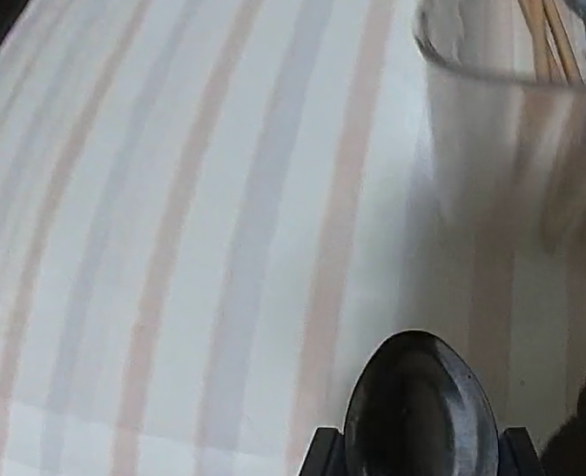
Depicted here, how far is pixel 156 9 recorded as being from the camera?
1.110 feet

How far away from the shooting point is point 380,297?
0.217 meters

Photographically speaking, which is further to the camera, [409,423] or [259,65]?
[259,65]

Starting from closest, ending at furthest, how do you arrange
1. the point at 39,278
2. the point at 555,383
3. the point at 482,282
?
1. the point at 555,383
2. the point at 482,282
3. the point at 39,278

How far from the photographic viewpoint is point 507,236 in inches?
8.44

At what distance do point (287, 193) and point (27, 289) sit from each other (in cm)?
15.2

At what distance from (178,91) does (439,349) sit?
230 mm

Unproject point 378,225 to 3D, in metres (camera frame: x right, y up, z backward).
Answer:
(0.037, 0.005, -0.231)

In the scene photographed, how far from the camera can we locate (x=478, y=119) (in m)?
0.145

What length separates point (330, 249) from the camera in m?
0.231

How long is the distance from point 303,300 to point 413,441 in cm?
11.9

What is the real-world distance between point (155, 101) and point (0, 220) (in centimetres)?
11.8

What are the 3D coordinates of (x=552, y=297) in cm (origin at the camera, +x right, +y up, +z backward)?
(10.5, -2.3, -19.9)

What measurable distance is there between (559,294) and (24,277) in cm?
26.9

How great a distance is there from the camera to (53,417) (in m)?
0.232

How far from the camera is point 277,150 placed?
0.261 meters

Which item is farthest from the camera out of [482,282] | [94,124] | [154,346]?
[94,124]

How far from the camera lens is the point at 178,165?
0.892 ft

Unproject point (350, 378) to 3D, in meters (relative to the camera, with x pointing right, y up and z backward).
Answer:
(0.022, -0.055, -0.206)

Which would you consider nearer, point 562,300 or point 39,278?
point 562,300

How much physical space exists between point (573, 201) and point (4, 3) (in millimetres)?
490

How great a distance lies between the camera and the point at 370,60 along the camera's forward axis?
0.273 m

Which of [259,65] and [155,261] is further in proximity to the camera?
[259,65]
